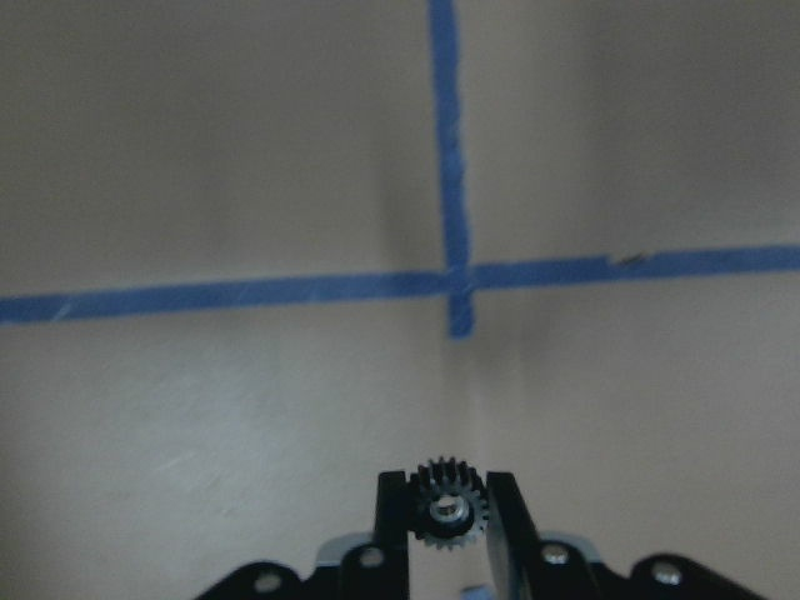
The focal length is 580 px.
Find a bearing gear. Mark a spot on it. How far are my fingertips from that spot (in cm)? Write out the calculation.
Where the fingertips would meet: pixel (445, 509), depth ≈ 16.0 cm
Bearing gear: pixel (448, 493), depth ≈ 14.7 cm
Forward = object depth − fingertip depth = 14.7 − 16.0 = -1.3 cm
Right of the fingertips ≈ 0.0 cm
Down from the fingertips ≈ -0.9 cm
Distance = √(forward² + right² + down²) = √((-1.3)² + 0.0² + (-0.9)²) = 1.6 cm
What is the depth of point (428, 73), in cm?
19.6
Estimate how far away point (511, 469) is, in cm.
22.1
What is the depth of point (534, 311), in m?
0.212
